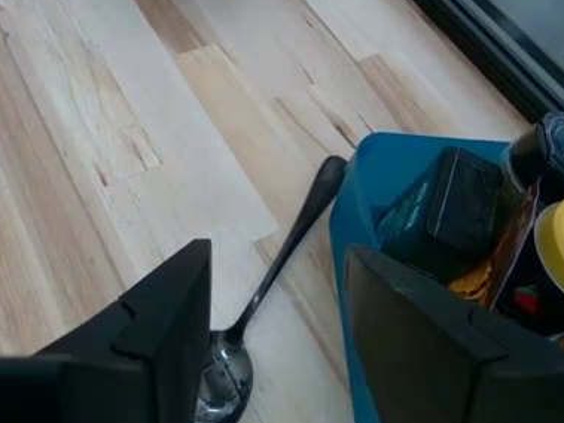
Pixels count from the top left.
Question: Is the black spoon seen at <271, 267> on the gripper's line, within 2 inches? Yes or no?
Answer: no

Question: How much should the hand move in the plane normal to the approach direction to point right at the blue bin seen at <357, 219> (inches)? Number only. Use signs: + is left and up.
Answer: (-2.0, -1.9)

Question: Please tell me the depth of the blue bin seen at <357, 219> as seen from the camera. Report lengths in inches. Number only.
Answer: 9.5

